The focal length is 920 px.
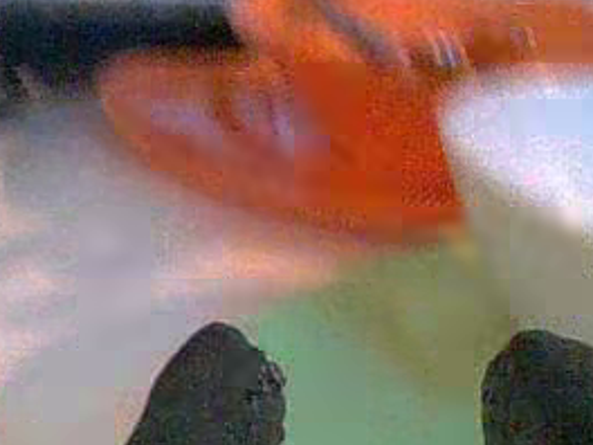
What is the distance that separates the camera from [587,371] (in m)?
0.09

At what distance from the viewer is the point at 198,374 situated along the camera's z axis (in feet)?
0.30

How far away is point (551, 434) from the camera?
8.1cm

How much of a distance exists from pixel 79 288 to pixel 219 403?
0.21 metres

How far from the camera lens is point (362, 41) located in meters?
0.30

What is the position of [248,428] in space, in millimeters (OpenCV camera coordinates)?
(-5, 19, 83)

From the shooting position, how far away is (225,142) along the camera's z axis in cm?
36.8

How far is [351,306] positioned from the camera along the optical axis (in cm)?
27.9

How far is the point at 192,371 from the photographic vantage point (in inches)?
3.61

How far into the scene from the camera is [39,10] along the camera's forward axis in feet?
1.63

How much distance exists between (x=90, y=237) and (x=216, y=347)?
0.23 m

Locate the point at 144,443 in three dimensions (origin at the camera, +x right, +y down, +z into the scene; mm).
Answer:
(-13, 19, 77)

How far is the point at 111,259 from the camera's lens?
1.003ft

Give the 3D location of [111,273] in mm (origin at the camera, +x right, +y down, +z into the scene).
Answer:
(-61, 17, 297)
